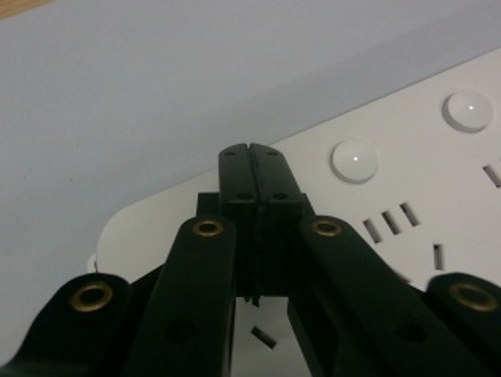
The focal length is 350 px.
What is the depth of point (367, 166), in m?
0.110
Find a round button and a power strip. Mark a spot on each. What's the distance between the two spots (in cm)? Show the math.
Round button: pixel (466, 109), depth ≈ 11.3 cm
Power strip: pixel (431, 166), depth ≈ 11.0 cm
Gap in the image plane ≈ 2.4 cm
Depth gap = 11.3 − 11.0 = 0.3 cm
Straight-line distance = √(gap in the image plane² + depth gap²) = √(2.4² + 0.3²) = 2.4 cm
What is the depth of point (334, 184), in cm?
11.1
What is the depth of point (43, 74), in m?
0.175
